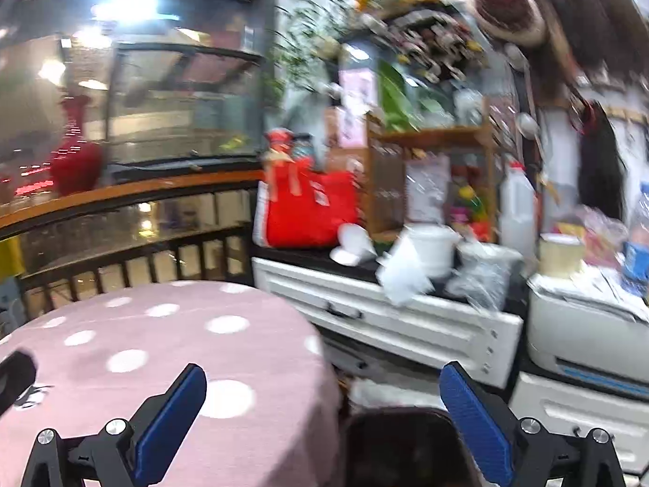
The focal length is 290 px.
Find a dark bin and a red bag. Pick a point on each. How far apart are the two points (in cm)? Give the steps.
Dark bin: pixel (413, 451), depth ≈ 49.1 cm
Red bag: pixel (300, 210), depth ≈ 78.0 cm
Gap across the image ≈ 58.8 cm
Depth gap = 78.0 - 49.1 = 28.9 cm
Distance = √(gap across the image² + depth gap²) = √(58.8² + 28.9²) = 65.5 cm
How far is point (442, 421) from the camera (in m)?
0.448
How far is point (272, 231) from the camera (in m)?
0.865
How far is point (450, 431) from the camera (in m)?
0.422
